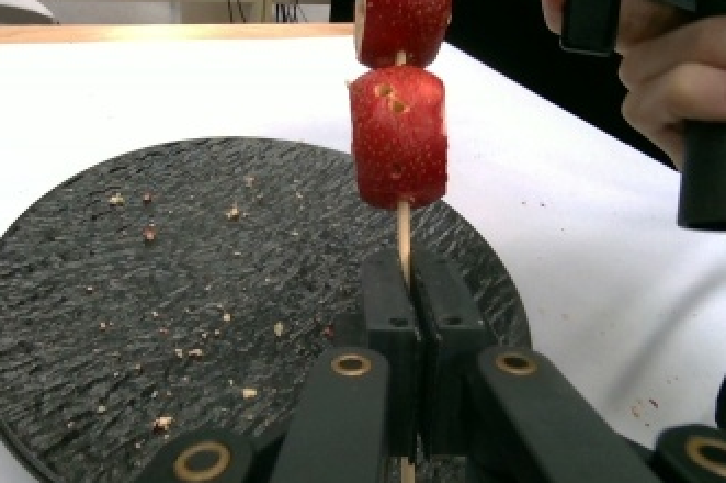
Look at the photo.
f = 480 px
the red fruit located at (395, 93) estimated length (cm): 2.6
the red fruit located at (395, 93) breadth (cm): 1.8
the round black plate vs the red fruit located at (395, 93) closest: red fruit
